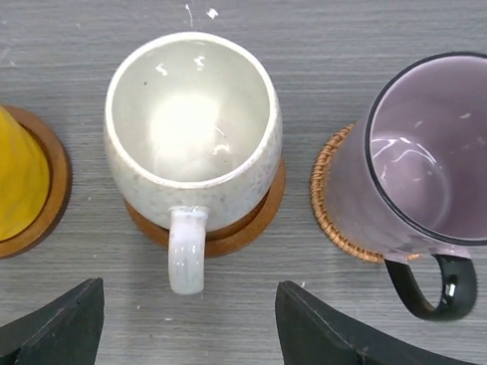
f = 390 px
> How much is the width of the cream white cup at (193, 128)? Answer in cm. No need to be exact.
8 cm
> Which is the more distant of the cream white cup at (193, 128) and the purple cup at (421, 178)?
The purple cup
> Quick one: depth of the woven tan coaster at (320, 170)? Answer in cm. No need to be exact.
26 cm
